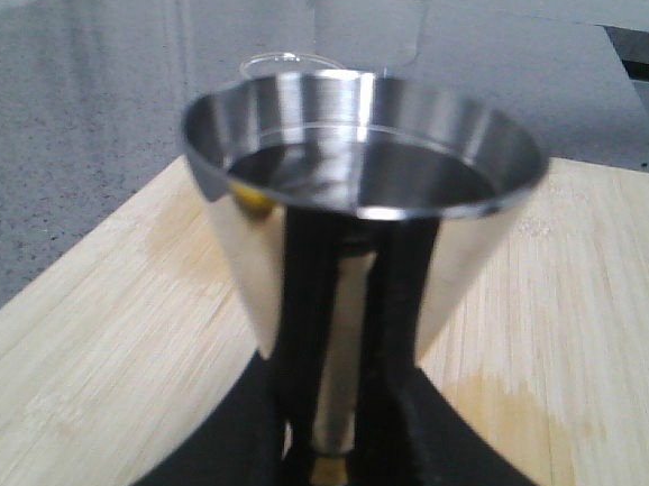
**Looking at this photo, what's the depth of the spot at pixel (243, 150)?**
That's 9.8 centimetres.

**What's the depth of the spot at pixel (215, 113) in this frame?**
Roughly 9.2 centimetres.

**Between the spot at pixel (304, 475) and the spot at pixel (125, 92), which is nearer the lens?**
the spot at pixel (304, 475)

